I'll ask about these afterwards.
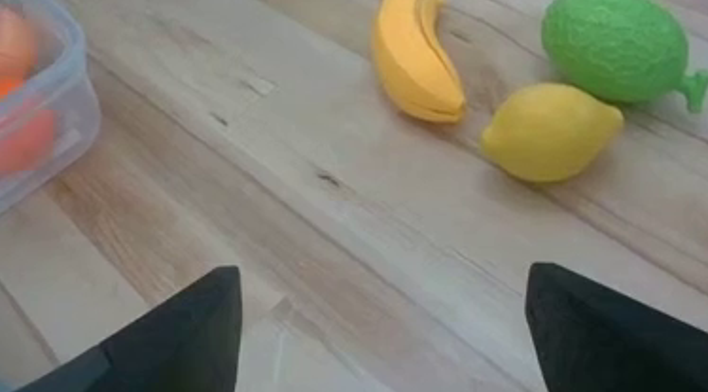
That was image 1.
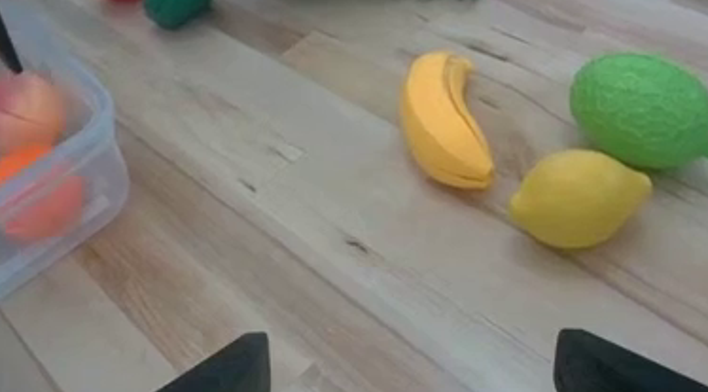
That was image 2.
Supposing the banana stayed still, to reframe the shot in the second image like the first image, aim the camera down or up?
down

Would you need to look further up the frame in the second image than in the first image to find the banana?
no

